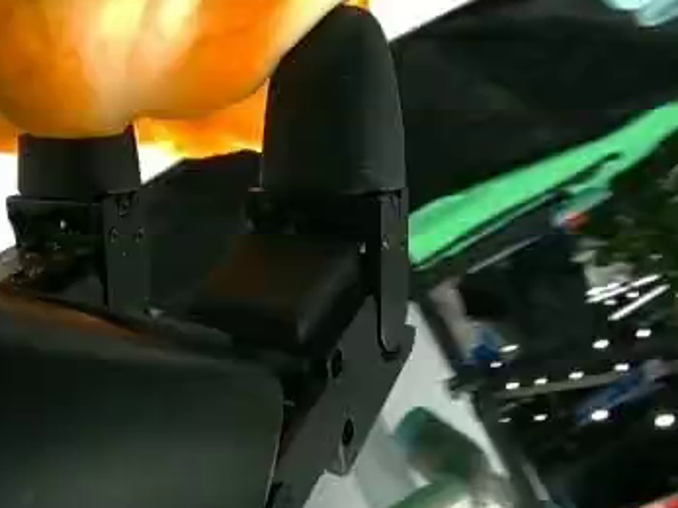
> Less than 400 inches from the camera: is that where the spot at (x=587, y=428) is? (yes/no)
yes
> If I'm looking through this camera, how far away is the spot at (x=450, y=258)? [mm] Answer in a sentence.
Relative to the camera, the spot at (x=450, y=258) sits at a depth of 1342 millimeters.
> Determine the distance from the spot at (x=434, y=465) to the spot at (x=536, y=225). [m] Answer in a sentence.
The segment joining the spot at (x=434, y=465) and the spot at (x=536, y=225) has a length of 0.486 meters.
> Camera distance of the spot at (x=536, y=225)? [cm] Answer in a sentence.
The range from the camera to the spot at (x=536, y=225) is 147.9 centimeters.
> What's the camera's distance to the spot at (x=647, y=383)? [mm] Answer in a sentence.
Measured from the camera, the spot at (x=647, y=383) is 4732 millimeters away.
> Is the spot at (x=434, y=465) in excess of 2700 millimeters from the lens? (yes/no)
no
